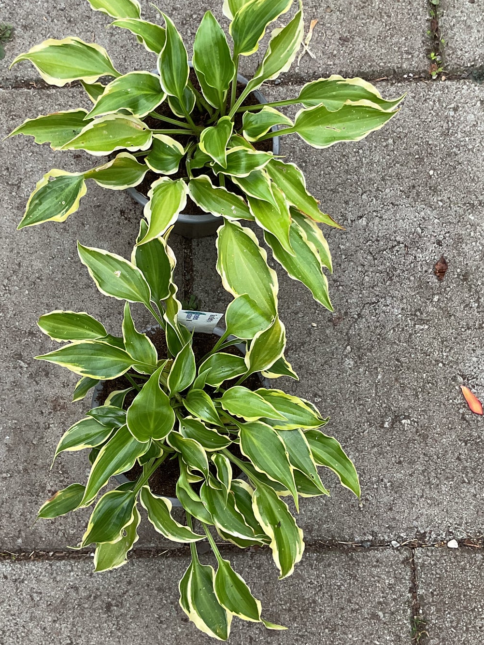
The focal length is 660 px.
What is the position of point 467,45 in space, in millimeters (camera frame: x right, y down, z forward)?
(824, -1012, 2356)

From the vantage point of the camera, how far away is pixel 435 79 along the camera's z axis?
235 cm

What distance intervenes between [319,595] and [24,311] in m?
1.40

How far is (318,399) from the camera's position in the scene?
232cm

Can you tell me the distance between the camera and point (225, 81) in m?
1.69

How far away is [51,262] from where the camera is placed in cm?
230

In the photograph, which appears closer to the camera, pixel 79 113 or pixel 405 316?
pixel 79 113

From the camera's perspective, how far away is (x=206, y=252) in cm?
230

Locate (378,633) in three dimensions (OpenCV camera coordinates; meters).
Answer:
(0.46, 1.04, 2.28)

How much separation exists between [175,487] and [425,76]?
168cm

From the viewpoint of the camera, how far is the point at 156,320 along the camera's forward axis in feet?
7.20

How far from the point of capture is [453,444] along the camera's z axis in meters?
2.33

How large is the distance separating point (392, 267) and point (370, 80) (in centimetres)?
69

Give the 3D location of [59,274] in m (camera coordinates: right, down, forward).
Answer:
(-0.64, -0.17, 2.30)

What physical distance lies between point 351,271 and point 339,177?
338mm

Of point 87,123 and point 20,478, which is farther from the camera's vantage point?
point 20,478

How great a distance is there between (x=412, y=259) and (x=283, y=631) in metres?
1.34

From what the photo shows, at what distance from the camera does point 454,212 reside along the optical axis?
235 centimetres

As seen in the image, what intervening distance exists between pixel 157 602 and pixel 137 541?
206mm

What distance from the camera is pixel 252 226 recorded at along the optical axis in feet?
7.36
